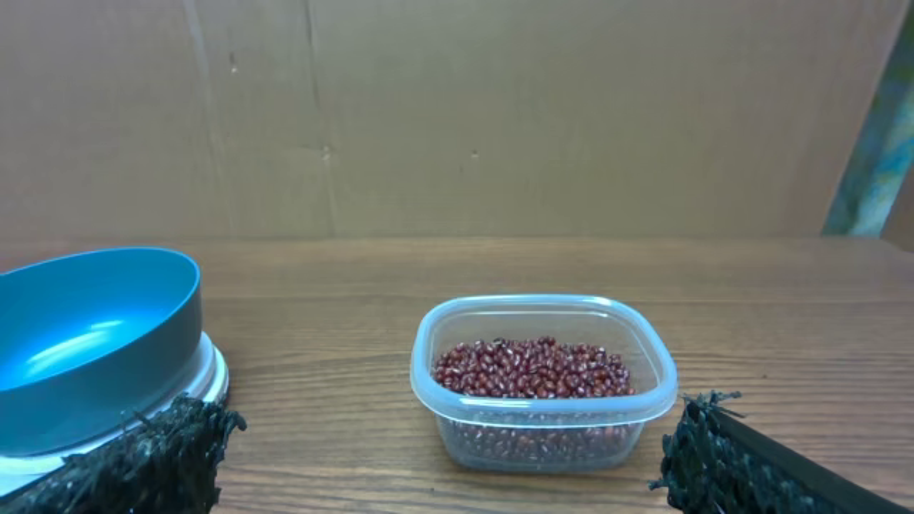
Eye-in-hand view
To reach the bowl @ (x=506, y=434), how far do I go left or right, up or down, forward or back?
1.2 in to the right, 5.2 in down and 5.0 in forward.
